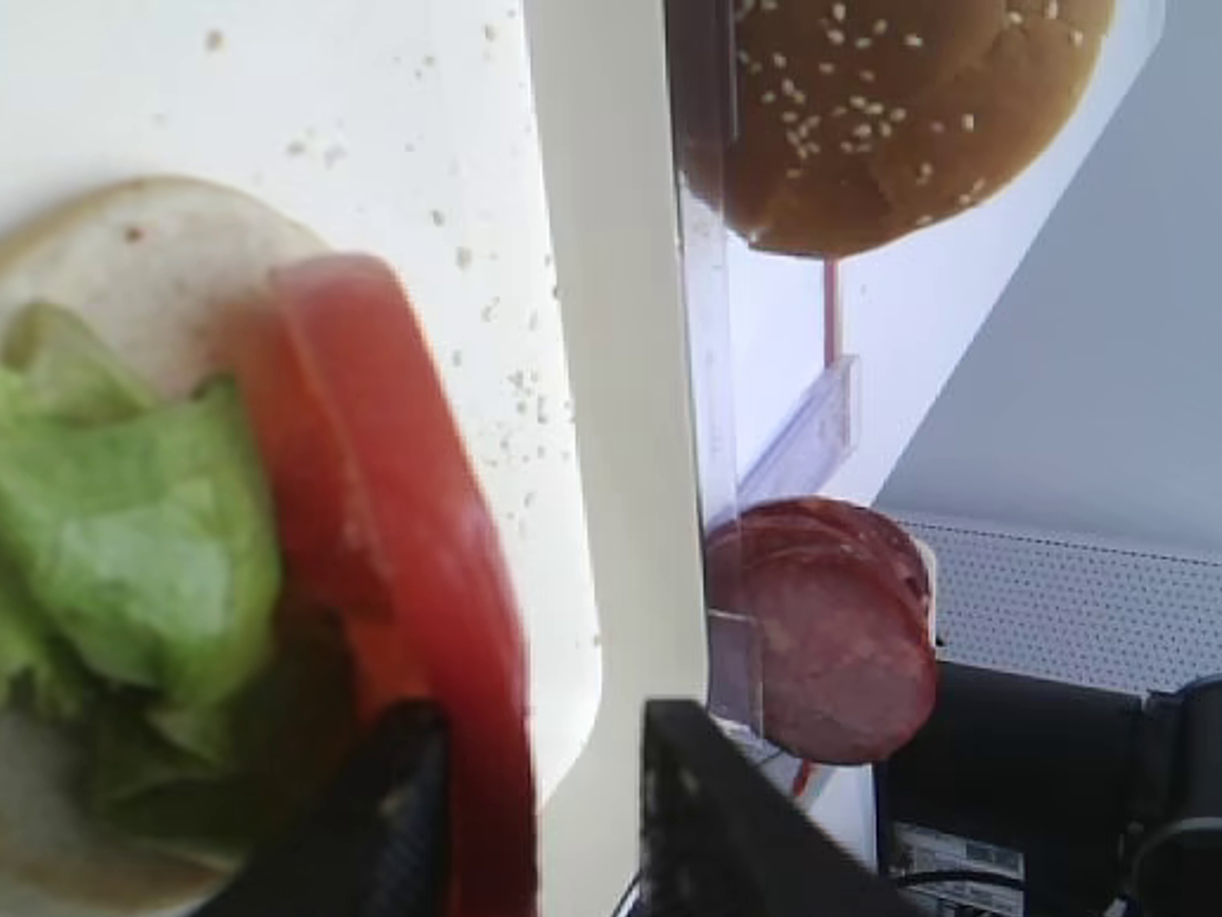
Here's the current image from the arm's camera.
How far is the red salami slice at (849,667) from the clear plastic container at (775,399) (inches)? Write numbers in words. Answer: five inches
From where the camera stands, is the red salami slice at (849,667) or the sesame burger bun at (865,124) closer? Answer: the sesame burger bun
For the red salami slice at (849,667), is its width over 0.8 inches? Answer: yes
